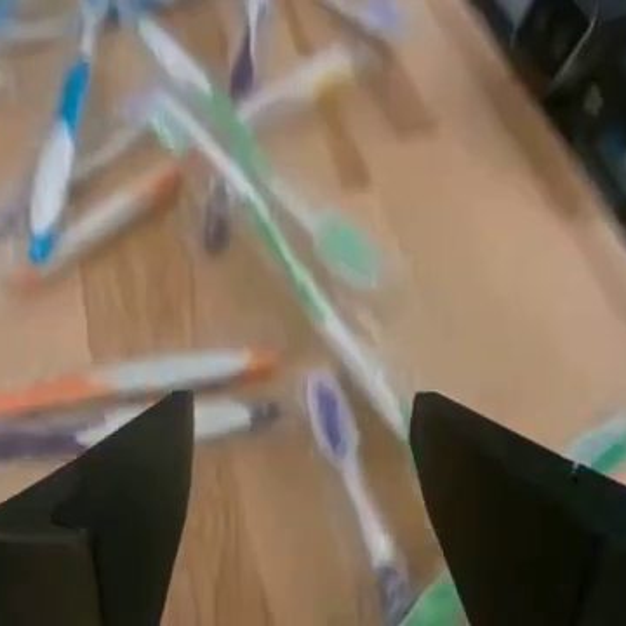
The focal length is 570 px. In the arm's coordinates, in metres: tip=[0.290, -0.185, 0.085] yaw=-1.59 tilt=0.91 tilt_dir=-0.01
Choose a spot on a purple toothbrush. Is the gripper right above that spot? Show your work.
Purple toothbrush: pixel (348, 470)
Spot straight below the gripper: (294, 521)
Error right in the image ≈ 0.019 m
Error up in the image ≈ 0.016 m
Image right, in the arm's axes = (cos(yaw), sin(yaw)) = (cos(-1.59), sin(-1.59)) = (-0.019, -1.000)
Image up, in the arm's axes = (-sin(yaw), cos(yaw)) = (1.000, -0.019)
Move = error right × image right + error up × image up = 0.019 × (-0.019, -1.000) + 0.016 × (1.000, -0.019) = (0.016, -0.019) m
Goal = tip + move = (0.290, -0.185) + (0.016, -0.019) = (0.306, -0.204) m
Distance to move = √(0.016² + (-0.019)²) = 0.025 m
Lined up (within 0.02 m)? 0.025 ≥ 0.02, so no
